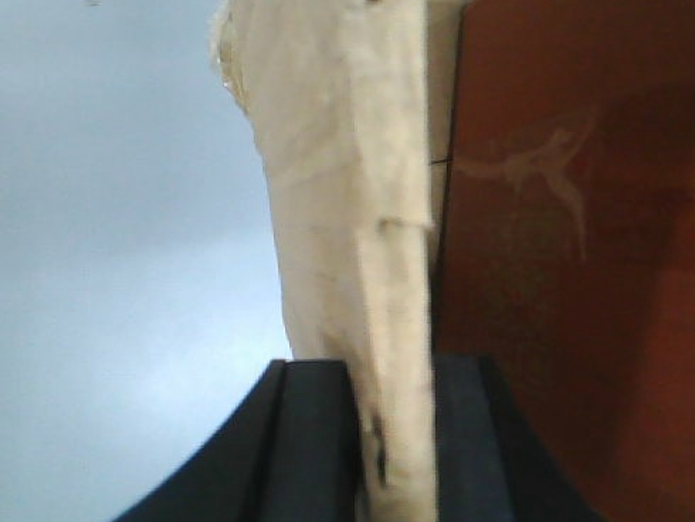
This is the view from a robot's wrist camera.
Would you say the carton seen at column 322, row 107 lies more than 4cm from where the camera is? yes
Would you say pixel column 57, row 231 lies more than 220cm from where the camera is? no
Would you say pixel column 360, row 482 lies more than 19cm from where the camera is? no
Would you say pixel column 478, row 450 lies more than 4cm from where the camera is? yes
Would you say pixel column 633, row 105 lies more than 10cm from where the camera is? yes
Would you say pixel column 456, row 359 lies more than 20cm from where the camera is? no
